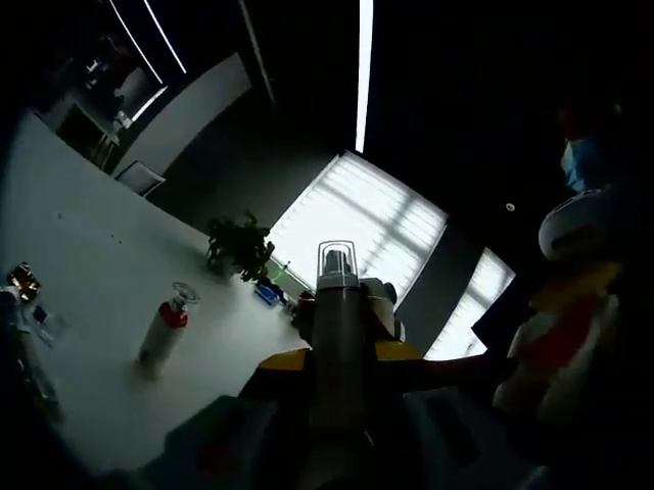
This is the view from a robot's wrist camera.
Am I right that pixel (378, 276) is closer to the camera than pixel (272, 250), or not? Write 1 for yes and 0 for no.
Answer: 0
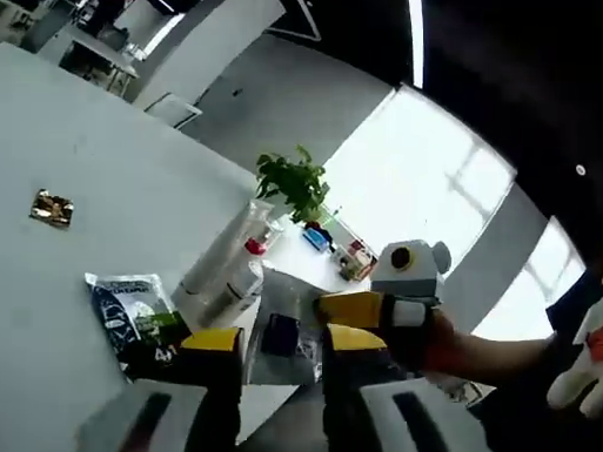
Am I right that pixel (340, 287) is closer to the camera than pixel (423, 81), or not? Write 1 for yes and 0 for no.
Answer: 1
